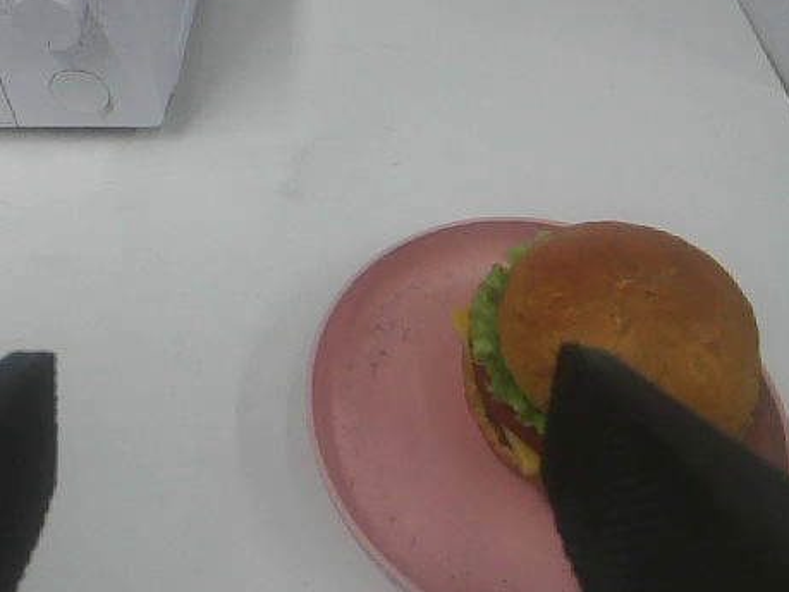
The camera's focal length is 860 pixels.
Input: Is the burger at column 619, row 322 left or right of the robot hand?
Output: right
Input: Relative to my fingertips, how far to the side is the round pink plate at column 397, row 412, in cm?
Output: right 5.2 cm
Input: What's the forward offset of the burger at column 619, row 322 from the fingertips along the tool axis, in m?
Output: 0.182 m
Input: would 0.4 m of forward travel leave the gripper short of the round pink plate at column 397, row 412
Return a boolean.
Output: false
